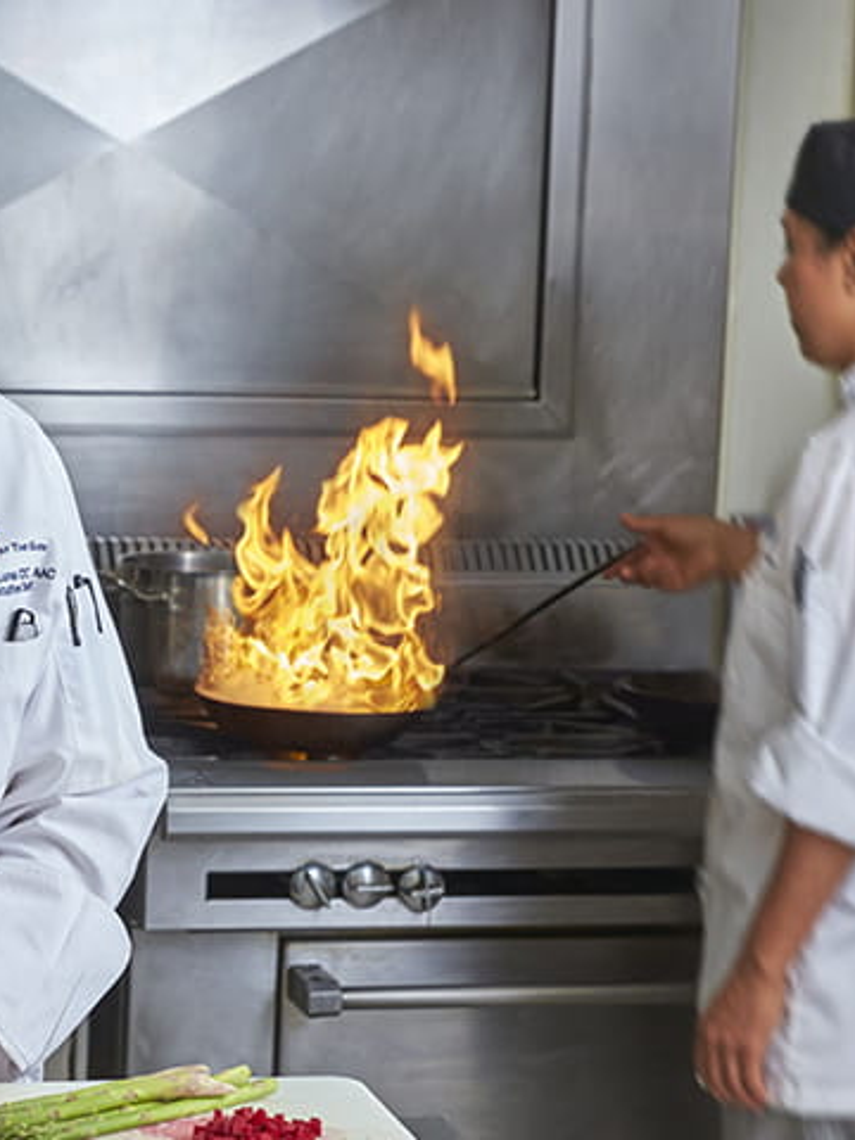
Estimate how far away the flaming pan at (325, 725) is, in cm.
297.7
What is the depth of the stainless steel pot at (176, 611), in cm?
318.2
